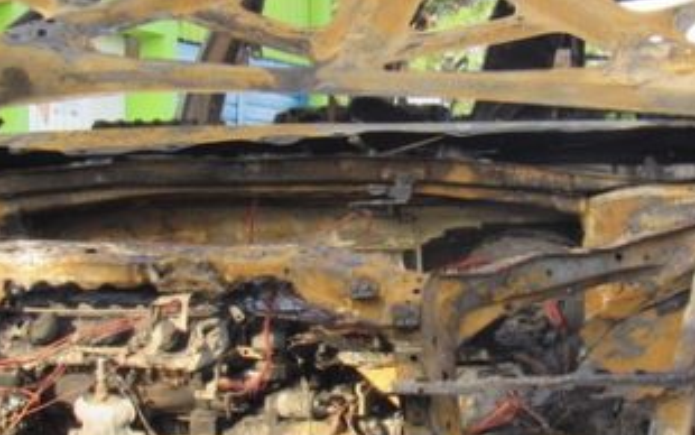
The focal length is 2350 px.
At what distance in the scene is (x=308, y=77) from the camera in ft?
19.9

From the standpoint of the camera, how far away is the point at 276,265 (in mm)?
5165

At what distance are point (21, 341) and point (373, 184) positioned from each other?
0.91 m

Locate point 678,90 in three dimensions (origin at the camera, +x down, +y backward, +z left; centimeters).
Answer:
(-31, -570, -81)

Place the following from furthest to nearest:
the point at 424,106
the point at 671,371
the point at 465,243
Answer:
1. the point at 424,106
2. the point at 465,243
3. the point at 671,371

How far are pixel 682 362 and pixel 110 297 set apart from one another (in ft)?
4.66

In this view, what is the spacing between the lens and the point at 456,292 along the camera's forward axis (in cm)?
504

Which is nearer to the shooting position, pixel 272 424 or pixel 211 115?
pixel 272 424

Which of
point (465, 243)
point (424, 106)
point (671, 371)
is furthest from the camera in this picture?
point (424, 106)

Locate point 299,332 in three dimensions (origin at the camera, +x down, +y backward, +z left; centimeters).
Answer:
(26, -522, 11)

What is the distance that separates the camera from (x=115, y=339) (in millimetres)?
5419

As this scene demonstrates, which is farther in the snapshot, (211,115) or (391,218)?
(211,115)

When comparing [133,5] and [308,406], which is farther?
[133,5]

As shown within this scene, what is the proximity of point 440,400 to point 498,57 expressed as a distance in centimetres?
230

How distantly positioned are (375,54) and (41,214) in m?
0.96

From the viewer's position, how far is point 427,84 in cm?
594

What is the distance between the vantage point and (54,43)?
21.4 ft

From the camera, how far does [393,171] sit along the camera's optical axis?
5.53 meters

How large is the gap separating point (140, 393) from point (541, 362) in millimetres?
914

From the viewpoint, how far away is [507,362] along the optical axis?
524cm

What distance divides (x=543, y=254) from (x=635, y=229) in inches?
9.6

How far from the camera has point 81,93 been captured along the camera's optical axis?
6.32 m

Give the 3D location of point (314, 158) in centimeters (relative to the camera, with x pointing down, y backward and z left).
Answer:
(-14, -563, 8)
